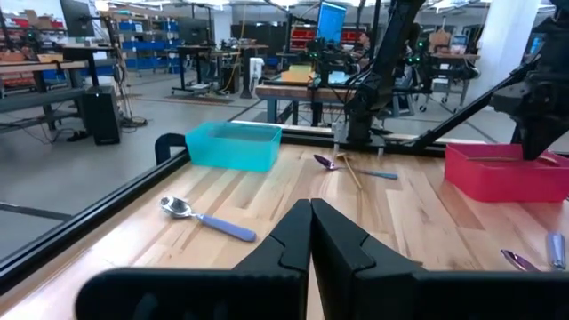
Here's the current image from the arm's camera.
The lavender-handled silver spoon @ (206, 219), relative to the gripper: left side or right side?
Answer: Left
Give me the range from the camera to the lavender-handled silver spoon @ (206, 219). In millimetres, please.
Answer: 414mm
Wrist camera view: which way, up or down, to aim the gripper at the lavender-handled silver spoon @ (206, 219)?
Answer: Down
